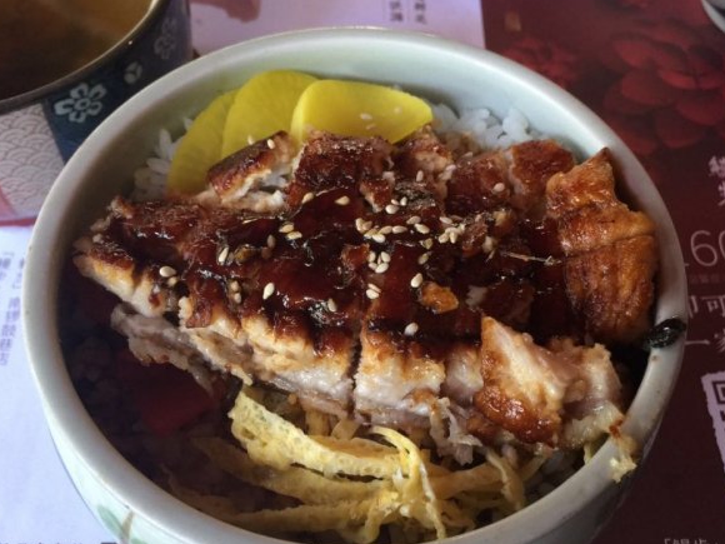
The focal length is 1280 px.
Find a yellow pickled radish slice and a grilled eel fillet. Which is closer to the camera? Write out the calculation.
Yellow pickled radish slice: pixel (358, 110), depth ≈ 34.8 cm
Grilled eel fillet: pixel (395, 283), depth ≈ 29.7 cm
Comparison: 29.7 < 34.8
Closer: grilled eel fillet
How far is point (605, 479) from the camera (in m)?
0.272
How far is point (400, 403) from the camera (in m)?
0.296
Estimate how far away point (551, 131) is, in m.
0.342
